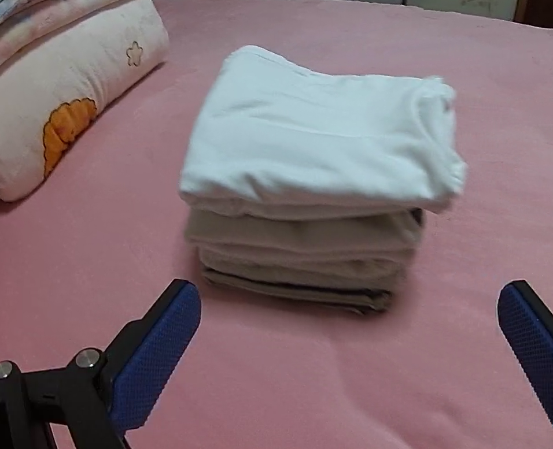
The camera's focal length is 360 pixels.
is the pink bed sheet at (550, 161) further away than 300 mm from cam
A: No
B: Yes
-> B
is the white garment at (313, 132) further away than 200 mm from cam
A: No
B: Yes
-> B
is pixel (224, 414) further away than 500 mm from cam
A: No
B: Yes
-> A
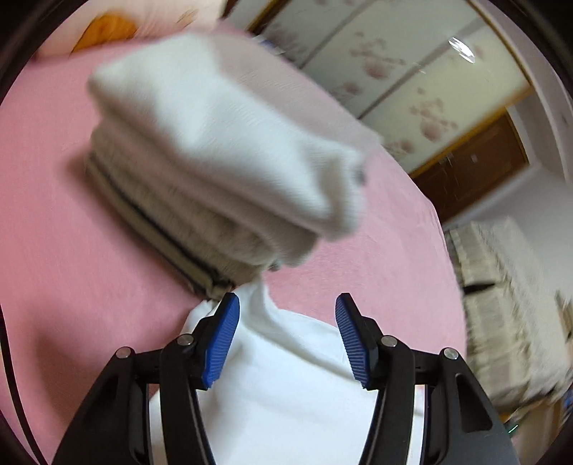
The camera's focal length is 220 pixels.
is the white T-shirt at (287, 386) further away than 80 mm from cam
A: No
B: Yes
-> B
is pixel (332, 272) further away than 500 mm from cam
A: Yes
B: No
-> B
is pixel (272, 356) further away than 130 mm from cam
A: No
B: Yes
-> B
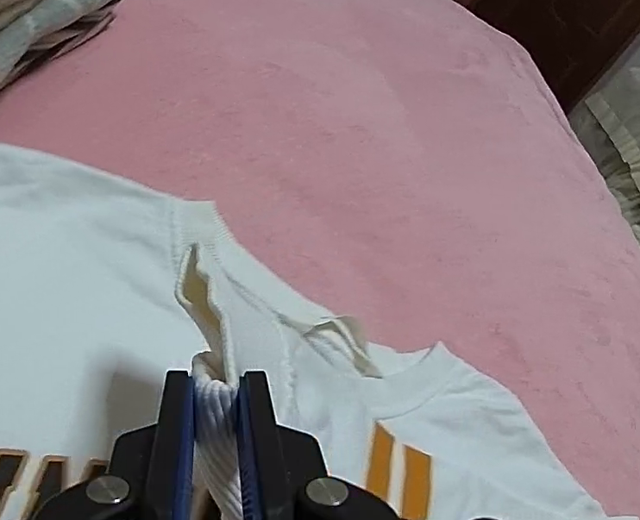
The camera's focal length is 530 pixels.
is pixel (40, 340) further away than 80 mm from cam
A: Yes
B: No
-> A
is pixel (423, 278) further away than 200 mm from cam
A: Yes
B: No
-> A
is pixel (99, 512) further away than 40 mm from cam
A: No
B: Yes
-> B
